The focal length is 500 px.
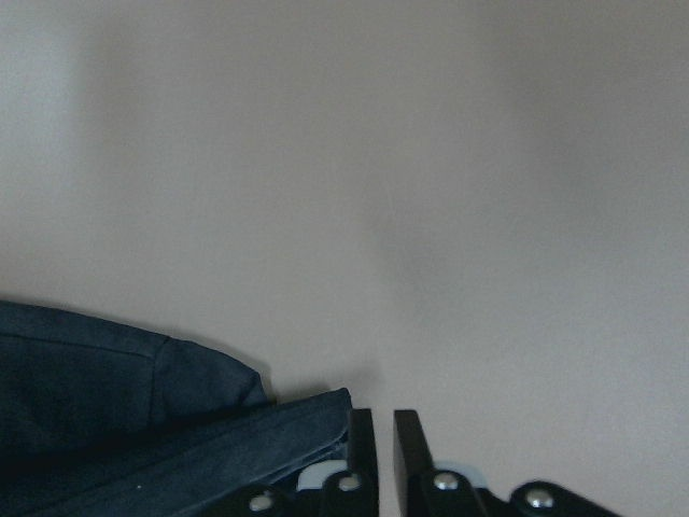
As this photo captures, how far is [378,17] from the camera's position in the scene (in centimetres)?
26.3

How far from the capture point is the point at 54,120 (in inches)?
9.57

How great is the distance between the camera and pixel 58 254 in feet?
0.754

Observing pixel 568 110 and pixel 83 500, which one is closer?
pixel 83 500

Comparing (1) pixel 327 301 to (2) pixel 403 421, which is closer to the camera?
(2) pixel 403 421

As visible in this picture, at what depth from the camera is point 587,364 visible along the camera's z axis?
23.2 cm

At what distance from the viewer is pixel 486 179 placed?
250 millimetres

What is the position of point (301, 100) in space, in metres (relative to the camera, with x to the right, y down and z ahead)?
(-0.022, -0.079, 0.252)

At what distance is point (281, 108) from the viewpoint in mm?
251

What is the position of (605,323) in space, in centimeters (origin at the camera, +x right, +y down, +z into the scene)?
(12.4, 3.2, 23.7)

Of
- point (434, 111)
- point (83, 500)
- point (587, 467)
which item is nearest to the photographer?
point (83, 500)

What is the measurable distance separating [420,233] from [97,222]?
153 millimetres

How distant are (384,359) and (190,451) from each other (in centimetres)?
9.0

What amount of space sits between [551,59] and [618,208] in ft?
0.284

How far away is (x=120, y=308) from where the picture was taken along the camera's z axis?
22.6cm

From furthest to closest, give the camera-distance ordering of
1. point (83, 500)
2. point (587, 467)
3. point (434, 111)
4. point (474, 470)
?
point (434, 111)
point (587, 467)
point (83, 500)
point (474, 470)

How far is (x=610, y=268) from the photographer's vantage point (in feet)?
0.799

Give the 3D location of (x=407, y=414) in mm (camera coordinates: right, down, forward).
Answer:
(18, 45, 142)

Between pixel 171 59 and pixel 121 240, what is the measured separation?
96 mm

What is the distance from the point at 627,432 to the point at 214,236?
21.0 centimetres

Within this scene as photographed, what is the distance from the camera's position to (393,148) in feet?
0.821

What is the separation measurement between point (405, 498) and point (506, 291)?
143 millimetres

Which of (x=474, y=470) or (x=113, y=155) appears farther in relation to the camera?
(x=113, y=155)
